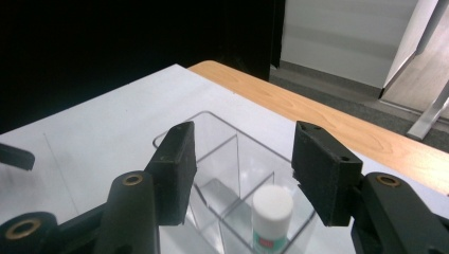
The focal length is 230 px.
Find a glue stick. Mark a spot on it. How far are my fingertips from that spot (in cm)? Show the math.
Where the fingertips would meet: at (242, 140), depth ≈ 11.2 cm
Glue stick: at (271, 198), depth ≈ 15.3 cm
Forward = object depth − fingertip depth = 15.3 − 11.2 = 4.1 cm
Right of the fingertips ≈ 2.3 cm
Down from the fingertips ≈ 4.1 cm
Total distance = √(forward² + right² + down²) = √(4.1² + 2.3² + 4.1²) = 6.2 cm
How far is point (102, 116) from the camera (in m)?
0.405
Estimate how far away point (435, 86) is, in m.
1.485
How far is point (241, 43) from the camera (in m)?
1.351
